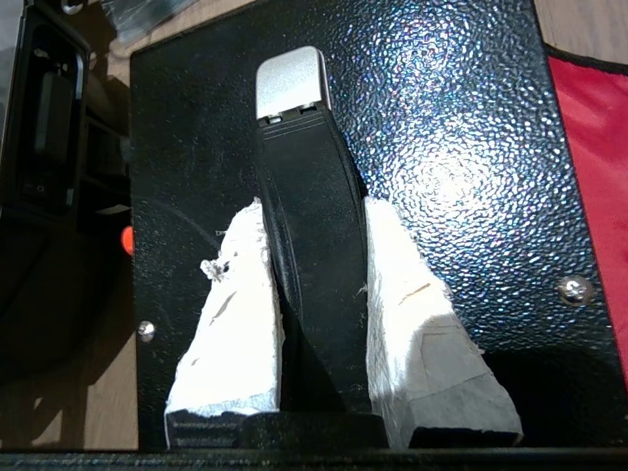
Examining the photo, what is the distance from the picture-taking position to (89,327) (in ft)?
1.80

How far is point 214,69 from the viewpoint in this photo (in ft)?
0.51

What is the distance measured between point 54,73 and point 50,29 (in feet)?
0.17

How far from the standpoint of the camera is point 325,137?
11.8 centimetres

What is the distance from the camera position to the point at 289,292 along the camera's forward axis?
0.346 ft

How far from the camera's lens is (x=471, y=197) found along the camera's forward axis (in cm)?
12.3

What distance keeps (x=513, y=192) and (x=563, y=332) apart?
38mm

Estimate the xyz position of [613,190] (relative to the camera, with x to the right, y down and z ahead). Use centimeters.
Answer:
(27.3, -4.2, 40.6)

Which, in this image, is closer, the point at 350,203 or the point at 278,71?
the point at 350,203

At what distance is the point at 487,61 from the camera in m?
0.13

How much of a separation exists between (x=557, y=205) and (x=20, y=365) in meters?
0.54

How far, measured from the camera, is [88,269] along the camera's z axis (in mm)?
481

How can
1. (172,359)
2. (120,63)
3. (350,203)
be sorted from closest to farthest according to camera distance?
(350,203) → (172,359) → (120,63)

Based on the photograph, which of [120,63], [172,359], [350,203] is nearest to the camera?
[350,203]

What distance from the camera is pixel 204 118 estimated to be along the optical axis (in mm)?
152

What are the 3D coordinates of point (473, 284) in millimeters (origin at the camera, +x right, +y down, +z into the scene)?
(43, 13, 118)

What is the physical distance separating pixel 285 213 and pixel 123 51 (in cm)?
71.7

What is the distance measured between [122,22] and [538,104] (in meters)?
0.72

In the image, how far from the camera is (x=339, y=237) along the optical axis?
105mm

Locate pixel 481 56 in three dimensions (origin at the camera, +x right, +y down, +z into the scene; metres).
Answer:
(0.050, -0.054, 0.131)

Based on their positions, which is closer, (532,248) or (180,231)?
(532,248)

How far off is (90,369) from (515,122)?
60.1 centimetres
